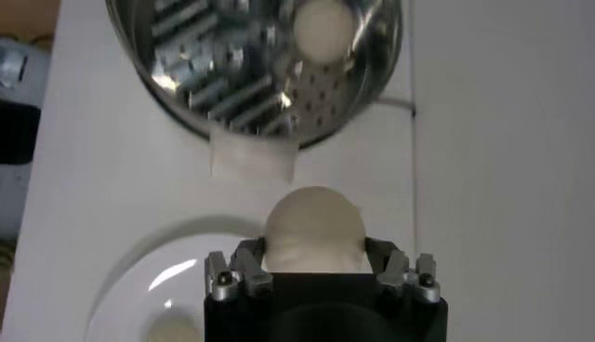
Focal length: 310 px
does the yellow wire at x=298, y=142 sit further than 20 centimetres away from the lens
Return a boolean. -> no yellow wire in view
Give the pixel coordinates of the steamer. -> x=232, y=75
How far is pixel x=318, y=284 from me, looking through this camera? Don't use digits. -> fifteen centimetres
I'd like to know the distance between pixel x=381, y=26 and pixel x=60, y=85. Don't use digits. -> forty-five centimetres
